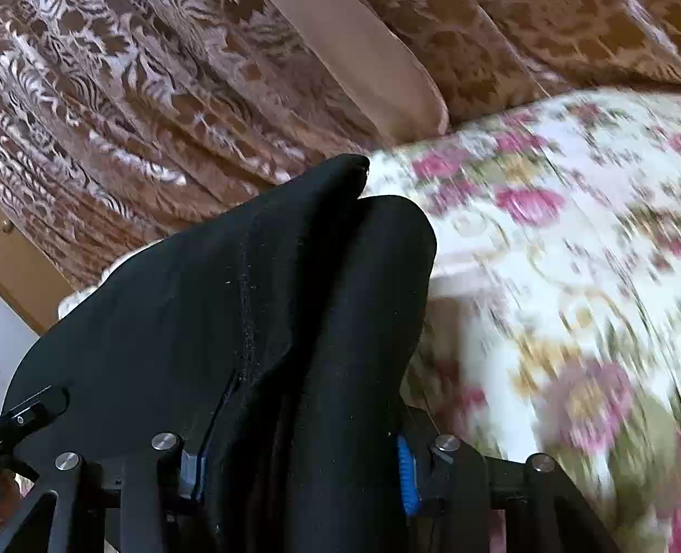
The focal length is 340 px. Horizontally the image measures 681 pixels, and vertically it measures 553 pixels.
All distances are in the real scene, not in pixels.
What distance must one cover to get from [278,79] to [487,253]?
0.38m

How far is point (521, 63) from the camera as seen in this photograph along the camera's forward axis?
0.36m

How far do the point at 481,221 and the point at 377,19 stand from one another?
10.24 inches

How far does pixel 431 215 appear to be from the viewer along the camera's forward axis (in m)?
0.31

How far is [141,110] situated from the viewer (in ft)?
1.48

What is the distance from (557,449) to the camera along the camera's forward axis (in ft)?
0.39

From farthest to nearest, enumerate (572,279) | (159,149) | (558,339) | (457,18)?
(159,149) > (457,18) > (572,279) > (558,339)

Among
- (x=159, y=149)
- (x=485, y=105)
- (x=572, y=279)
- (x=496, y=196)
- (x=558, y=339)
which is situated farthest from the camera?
(x=159, y=149)

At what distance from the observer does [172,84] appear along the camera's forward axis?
434 millimetres

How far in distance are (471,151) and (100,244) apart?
854mm

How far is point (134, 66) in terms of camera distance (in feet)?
1.30

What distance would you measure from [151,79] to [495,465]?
614 mm

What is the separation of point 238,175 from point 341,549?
60.3 cm

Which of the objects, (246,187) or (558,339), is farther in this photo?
(246,187)

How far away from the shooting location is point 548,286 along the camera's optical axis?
192 mm

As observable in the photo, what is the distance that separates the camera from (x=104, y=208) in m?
0.64

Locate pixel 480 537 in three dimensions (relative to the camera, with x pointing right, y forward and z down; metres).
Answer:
(0.028, 0.046, 0.049)

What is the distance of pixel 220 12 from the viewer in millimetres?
347

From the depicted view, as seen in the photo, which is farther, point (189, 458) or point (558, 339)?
point (558, 339)

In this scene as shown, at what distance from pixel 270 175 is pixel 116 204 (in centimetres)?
39.1

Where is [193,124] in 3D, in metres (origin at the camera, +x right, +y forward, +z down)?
(-0.240, 0.488, -0.258)

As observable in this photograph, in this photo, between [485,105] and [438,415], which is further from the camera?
[485,105]

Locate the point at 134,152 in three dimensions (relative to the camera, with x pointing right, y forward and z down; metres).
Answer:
(-0.378, 0.518, -0.238)
